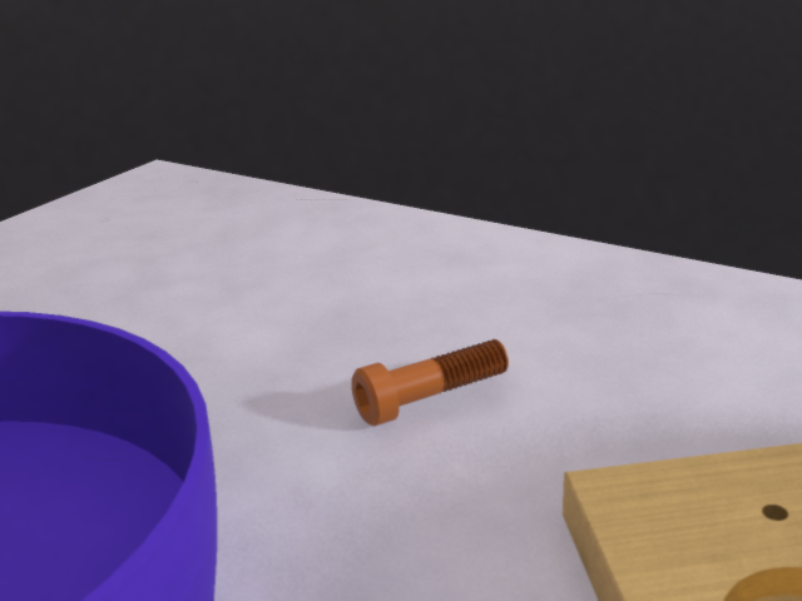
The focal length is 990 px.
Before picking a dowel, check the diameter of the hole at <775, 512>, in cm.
About 0.5 cm

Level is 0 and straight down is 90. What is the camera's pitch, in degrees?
About 26°

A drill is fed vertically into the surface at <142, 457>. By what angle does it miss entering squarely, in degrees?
About 1°

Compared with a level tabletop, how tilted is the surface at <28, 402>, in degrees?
About 84°

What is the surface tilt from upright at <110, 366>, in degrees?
About 2°

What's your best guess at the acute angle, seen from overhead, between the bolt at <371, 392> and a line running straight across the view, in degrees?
About 27°

